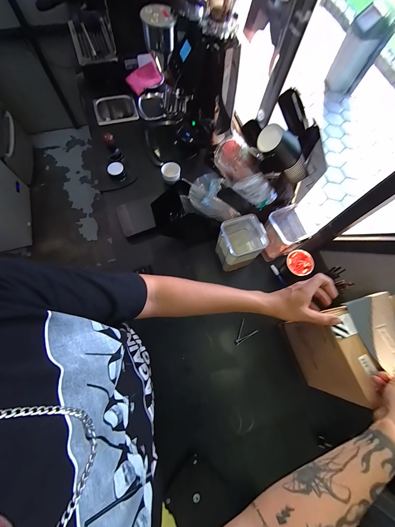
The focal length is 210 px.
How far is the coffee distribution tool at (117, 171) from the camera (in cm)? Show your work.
Edge pixels: (116, 161), (116, 181)
Physical size across the line of sight ≈ 7.4 cm
Apparent size = 181 − 161 = 20 px
Depth = focal length × physical size / apparent size = 210 × 7.4 / 20 = 77.7 cm
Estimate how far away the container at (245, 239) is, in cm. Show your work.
Edge pixels: (215, 251), (266, 231)
Physical size across the line of sight ≈ 17.2 cm
Apparent size = √((266 − 215)² + (251 − 231)²) = 55 px
Depth = focal length × physical size / apparent size = 210 × 17.2 / 55 = 65.7 cm
